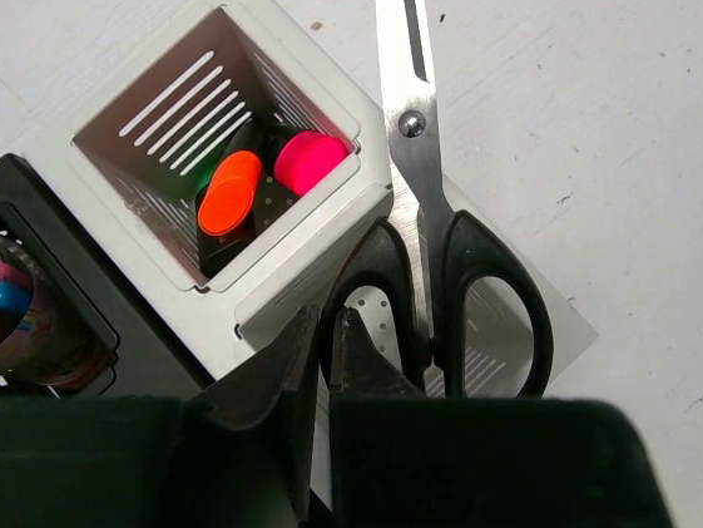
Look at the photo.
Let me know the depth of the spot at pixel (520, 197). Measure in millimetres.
299 mm
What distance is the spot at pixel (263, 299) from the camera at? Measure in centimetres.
16.9 cm
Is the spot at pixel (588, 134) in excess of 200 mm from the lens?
yes
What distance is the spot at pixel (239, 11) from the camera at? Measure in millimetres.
178 mm
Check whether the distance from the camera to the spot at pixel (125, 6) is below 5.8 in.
no
